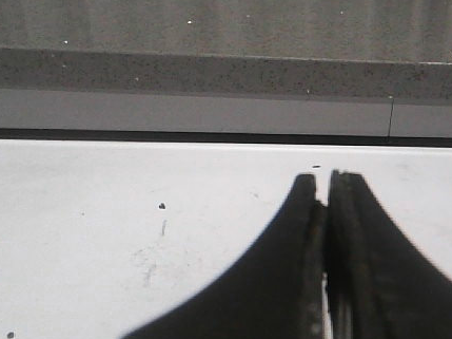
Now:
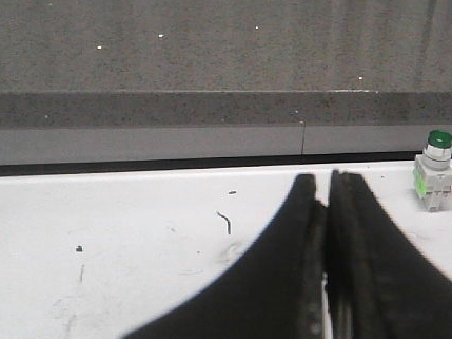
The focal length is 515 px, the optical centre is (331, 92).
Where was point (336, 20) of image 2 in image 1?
[423, 10]
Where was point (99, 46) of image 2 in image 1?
[189, 22]
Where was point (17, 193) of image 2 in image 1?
[104, 155]
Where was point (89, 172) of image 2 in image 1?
[173, 141]
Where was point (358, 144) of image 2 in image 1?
[451, 126]
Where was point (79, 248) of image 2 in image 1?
[162, 205]
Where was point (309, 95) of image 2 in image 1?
[399, 67]
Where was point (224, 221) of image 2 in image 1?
hidden
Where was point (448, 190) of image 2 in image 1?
out of view
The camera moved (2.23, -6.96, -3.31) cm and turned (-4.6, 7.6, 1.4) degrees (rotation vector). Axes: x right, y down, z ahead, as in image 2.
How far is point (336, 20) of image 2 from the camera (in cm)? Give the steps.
Match in image 1: (423, 10)
Lens distortion: small
Without the rotation = (423, 10) rotated by (4.6, -7.6, -1.4) degrees = (352, -33)
Parallax in y = -33 - 20 = -53 px
Pixels from centre = -33 - 92 = -125 px
Depth = (focal length * move down - pixels from centre * move ahead) / parallax = (515 * (-6.96) - (-125) * (-3.31)) / (-53) = (-3584.4 - 413.75) / (-53) = -3998.15 / (-53) = 75.4 cm
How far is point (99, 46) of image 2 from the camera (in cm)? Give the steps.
Match in image 1: (189, 22)
Lens distortion: small
Without the rotation = (189, 22) rotated by (4.6, -7.6, -1.4) degrees = (107, -21)
Parallax in y = -21 - 46 = -67 px
Pixels from centre = -21 - 92 = -113 px
Depth = (focal length * move down - pixels from centre * move ahead) / parallax = (515 * (-6.96) - (-113) * (-3.31)) / (-67) = (-3584.4 - 374.03) / (-67) = -3958.43 / (-67) = 59.1 cm
